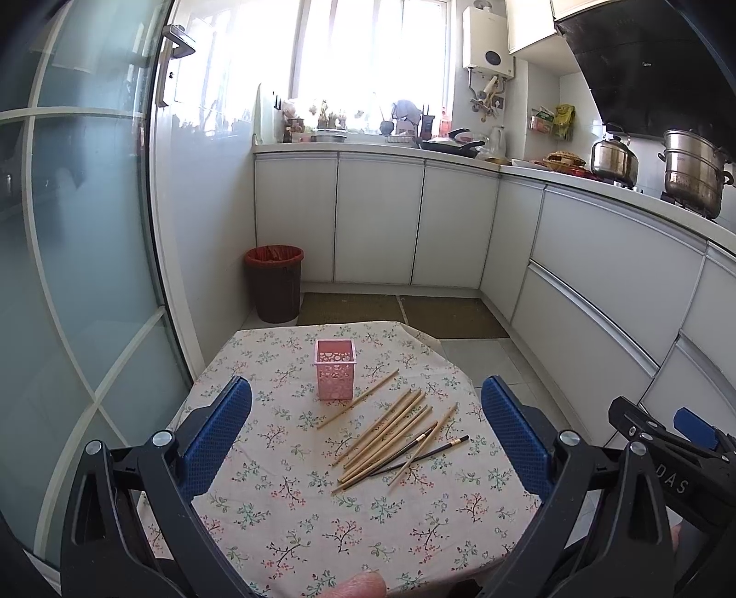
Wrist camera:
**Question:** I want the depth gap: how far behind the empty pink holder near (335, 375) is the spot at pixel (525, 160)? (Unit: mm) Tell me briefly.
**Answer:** Estimated 878 mm.

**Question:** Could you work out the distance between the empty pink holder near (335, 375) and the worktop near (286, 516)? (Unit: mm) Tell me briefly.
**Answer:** The distance is about 274 mm.

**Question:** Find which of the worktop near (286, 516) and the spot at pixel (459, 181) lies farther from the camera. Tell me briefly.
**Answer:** The spot at pixel (459, 181) is deeper.

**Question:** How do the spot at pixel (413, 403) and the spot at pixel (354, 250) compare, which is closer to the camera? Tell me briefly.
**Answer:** The spot at pixel (413, 403), it seems.

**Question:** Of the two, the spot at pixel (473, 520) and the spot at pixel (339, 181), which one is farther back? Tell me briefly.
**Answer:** It would be the spot at pixel (339, 181).

